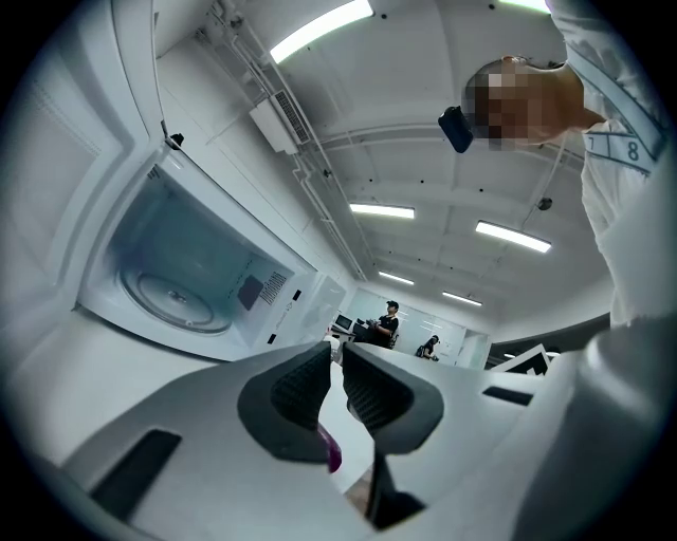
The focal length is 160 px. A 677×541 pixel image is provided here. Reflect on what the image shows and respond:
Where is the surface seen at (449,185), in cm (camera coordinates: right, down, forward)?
(190.9, -141.8, 225.5)

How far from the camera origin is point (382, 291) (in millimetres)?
5973

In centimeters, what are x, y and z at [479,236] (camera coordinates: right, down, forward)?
(302.6, -67.1, 273.3)

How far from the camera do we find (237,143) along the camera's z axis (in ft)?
6.286

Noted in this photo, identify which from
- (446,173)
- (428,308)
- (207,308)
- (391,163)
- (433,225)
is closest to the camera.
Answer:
(207,308)

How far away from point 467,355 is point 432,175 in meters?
5.440

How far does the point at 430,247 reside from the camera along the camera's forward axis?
13.126 ft

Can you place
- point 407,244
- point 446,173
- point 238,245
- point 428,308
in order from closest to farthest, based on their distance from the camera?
point 238,245 → point 446,173 → point 407,244 → point 428,308

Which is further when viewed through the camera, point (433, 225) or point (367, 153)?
point (433, 225)

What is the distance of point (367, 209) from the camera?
277.5cm

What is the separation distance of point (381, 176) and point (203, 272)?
329.8 cm

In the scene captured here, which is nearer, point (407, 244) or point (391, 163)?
point (391, 163)

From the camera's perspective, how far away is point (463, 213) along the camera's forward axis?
2.561 metres

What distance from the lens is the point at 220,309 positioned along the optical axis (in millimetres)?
345

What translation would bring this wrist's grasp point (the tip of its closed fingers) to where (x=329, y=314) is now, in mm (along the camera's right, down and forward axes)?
(-28, 52, 239)

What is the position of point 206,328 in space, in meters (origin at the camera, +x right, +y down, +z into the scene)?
(-0.225, 0.104, 0.219)

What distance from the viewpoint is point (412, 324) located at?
5.090 m

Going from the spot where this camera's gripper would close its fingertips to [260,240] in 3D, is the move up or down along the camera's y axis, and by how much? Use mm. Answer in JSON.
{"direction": "up", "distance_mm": 96}

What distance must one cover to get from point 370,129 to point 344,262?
13.609 feet

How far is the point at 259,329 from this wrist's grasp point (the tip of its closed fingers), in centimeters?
23.9

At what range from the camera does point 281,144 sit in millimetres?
2155

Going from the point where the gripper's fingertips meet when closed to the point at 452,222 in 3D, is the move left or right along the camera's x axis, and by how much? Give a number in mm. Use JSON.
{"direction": "right", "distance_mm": 2394}

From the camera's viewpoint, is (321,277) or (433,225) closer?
(321,277)

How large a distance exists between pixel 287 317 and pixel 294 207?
11.254 ft

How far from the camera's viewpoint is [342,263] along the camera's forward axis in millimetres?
5474

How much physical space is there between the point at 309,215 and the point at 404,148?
8.094 ft

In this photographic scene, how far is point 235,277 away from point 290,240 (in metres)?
3.221
